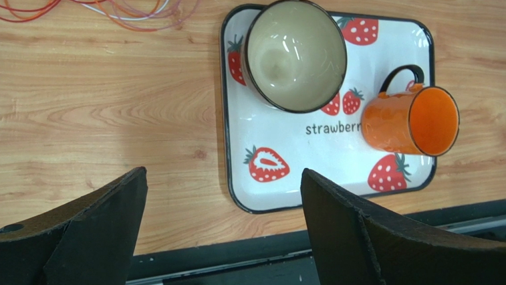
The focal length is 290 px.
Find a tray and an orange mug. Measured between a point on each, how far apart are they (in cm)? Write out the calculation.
Tray: at (287, 142), depth ≈ 39.6 cm
Orange mug: at (418, 126), depth ≈ 40.0 cm
Gap across the image ≈ 18.6 cm
Depth gap = 40.0 - 39.6 = 0.4 cm
Distance = √(gap across the image² + depth gap²) = √(18.6² + 0.4²) = 18.6 cm
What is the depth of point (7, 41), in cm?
29.9
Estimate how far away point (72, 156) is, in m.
0.319
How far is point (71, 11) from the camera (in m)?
0.316
